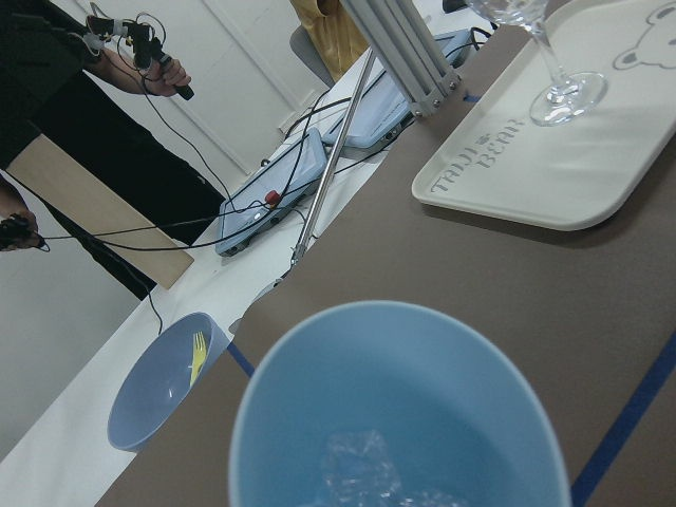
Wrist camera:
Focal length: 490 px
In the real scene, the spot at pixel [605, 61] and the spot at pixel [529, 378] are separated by 32.7 centimeters, point to point.
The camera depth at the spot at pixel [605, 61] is 45.8 centimeters.
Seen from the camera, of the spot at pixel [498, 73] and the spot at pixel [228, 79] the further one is the spot at pixel [228, 79].
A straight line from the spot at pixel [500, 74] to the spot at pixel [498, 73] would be 0.6 centimeters long.
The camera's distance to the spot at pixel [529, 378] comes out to 30.7 centimeters.
